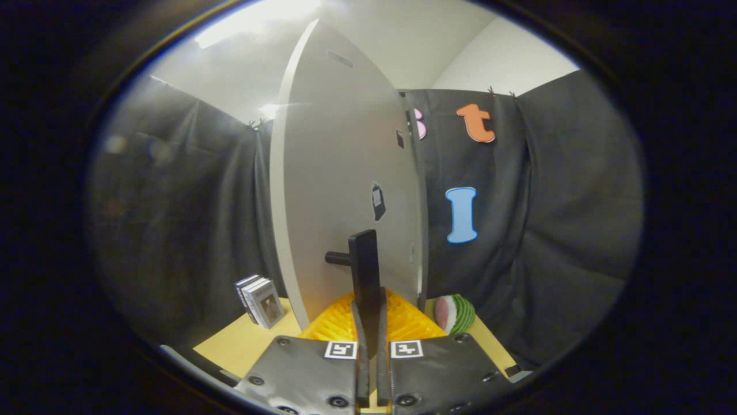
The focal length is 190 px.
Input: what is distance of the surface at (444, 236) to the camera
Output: That's 91.4cm.
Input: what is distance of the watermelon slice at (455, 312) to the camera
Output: That's 62.2cm.
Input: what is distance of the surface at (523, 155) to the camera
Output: That's 75.8cm.
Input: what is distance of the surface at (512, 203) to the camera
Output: That's 80.9cm.
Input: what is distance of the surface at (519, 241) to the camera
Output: That's 83.3cm.
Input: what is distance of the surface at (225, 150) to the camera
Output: That's 75.4cm.
